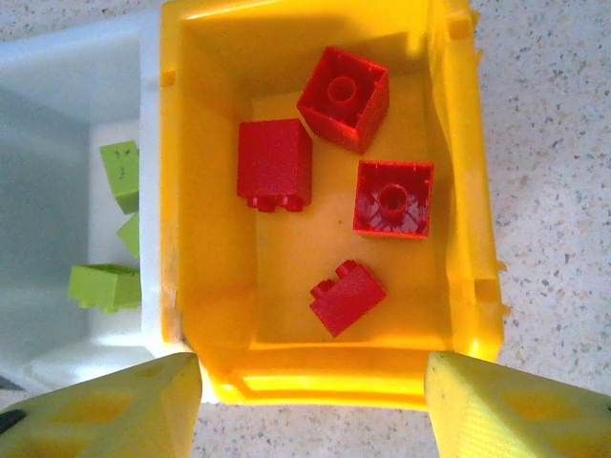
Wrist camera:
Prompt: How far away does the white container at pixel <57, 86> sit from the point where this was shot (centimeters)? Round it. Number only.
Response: 20

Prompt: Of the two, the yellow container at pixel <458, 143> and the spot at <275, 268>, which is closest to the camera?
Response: yellow container at pixel <458, 143>

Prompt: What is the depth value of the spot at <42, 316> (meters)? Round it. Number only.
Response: 0.21

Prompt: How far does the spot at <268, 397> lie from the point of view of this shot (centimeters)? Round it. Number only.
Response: 17

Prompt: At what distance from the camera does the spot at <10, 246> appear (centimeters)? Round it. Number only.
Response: 19

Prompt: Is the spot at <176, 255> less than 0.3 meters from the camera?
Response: Yes.

